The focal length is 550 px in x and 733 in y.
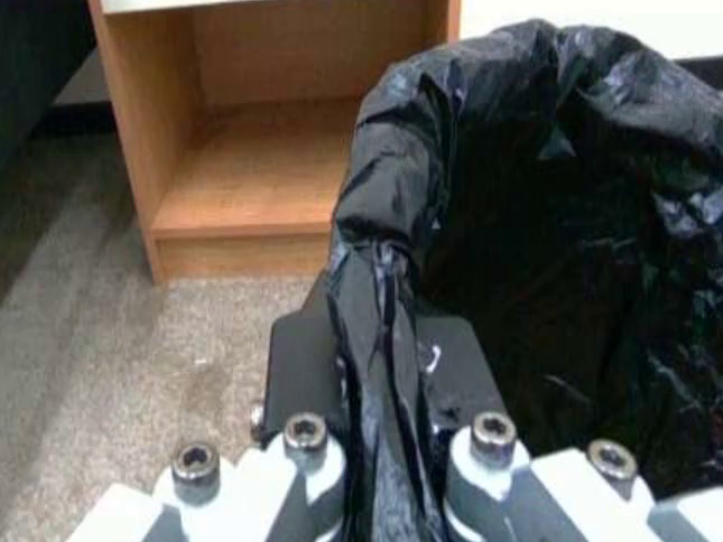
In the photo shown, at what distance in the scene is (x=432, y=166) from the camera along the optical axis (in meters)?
0.148

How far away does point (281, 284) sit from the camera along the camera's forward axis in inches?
29.05

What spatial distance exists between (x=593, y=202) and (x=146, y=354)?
586 mm

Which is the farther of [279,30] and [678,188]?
[279,30]

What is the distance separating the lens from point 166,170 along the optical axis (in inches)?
29.85

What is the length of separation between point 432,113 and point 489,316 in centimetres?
7.2

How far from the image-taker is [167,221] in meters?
0.712

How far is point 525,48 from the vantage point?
0.172 m

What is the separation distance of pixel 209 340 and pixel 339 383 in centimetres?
59.5

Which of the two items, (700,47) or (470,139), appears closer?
(470,139)

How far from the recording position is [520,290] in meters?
0.200

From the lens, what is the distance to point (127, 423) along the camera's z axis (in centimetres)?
58.5

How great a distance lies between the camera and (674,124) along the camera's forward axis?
0.182m

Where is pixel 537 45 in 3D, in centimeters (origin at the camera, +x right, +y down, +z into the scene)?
(5.3, -5.1, 17.4)

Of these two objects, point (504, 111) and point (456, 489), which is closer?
point (456, 489)

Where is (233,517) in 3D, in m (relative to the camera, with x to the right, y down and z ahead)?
(-0.018, 0.027, 0.076)

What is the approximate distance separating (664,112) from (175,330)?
0.609 m
